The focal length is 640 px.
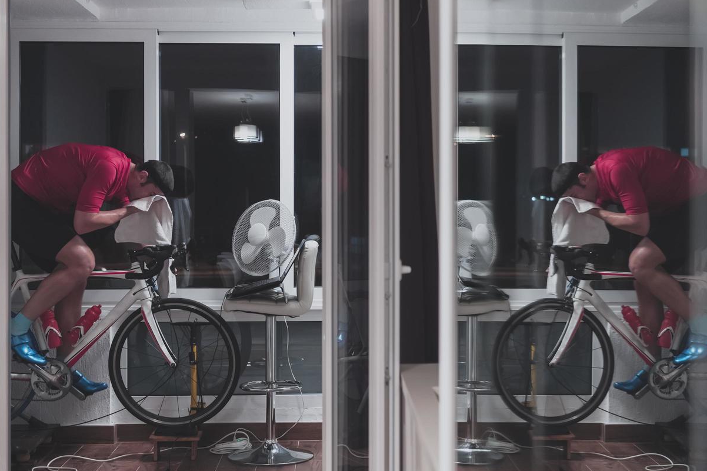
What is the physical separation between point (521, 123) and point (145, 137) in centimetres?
329

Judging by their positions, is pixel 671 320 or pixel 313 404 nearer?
pixel 671 320

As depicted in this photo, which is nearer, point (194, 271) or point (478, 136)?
point (478, 136)

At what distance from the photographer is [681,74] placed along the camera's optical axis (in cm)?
59

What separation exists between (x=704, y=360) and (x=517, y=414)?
409 mm

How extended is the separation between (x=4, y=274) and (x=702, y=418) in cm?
207

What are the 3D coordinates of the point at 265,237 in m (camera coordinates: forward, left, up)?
(3.48, 0.48, -0.01)

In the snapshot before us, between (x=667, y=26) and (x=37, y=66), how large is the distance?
3.95m

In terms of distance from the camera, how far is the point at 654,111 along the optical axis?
0.62 m

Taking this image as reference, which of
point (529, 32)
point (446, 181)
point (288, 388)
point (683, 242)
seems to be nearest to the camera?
point (683, 242)

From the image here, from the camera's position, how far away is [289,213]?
3.54 meters

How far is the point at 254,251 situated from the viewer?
350cm

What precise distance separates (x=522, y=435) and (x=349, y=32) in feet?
4.51

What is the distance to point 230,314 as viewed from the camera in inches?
152

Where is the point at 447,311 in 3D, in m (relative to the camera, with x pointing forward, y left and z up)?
(1.12, -0.17, -0.14)

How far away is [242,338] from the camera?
12.7 feet

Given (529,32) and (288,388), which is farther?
(288,388)

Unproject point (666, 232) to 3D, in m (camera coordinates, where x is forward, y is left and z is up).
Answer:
(0.62, -0.31, 0.00)

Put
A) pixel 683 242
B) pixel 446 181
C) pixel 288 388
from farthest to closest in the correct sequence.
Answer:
pixel 288 388 → pixel 446 181 → pixel 683 242

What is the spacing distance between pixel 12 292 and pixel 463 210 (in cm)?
330

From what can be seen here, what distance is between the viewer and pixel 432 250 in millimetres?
2143

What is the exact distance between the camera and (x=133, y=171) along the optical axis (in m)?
3.68

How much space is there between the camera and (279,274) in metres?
3.81
